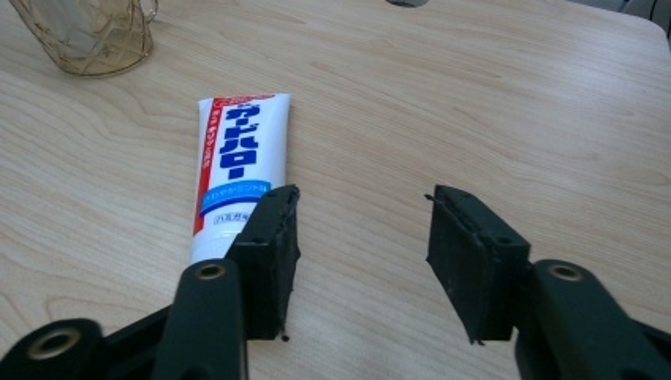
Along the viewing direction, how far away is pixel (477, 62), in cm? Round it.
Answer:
Roughly 29 centimeters
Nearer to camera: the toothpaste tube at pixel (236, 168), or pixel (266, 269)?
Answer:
Pixel (266, 269)
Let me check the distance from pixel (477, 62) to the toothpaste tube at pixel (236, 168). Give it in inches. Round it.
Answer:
Roughly 9 inches
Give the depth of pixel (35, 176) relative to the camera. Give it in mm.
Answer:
Roughly 194 millimeters
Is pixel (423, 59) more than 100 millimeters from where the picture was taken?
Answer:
Yes
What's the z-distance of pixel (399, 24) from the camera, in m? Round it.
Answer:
Roughly 0.32 meters
